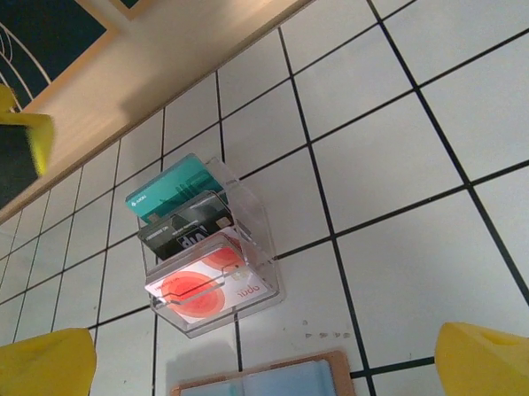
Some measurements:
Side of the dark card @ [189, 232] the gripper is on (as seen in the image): right
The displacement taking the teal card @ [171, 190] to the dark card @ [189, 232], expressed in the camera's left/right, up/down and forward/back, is 18 mm right, 36 mm down and 10 mm back.
